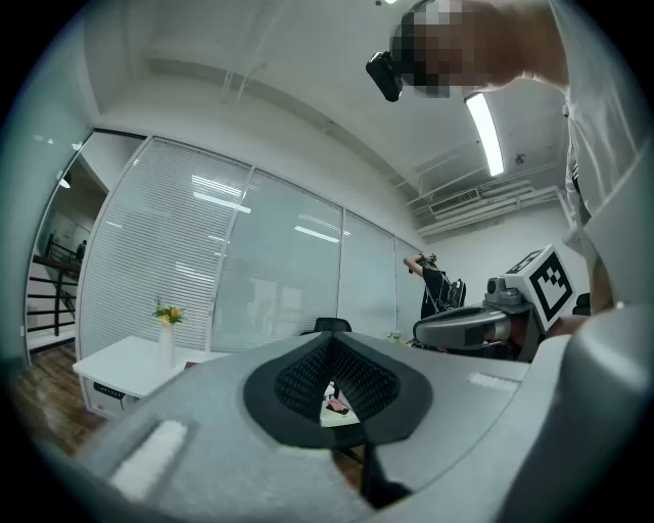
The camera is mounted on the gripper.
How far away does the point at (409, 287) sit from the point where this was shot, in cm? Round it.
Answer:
~238 cm.
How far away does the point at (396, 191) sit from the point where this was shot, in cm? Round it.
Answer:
~287 cm.
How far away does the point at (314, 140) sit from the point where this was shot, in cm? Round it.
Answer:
~180 cm.
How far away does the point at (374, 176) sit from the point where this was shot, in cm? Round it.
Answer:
~247 cm.
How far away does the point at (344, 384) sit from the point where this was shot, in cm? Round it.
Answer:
~8 cm.
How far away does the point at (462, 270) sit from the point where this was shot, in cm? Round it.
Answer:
~243 cm.
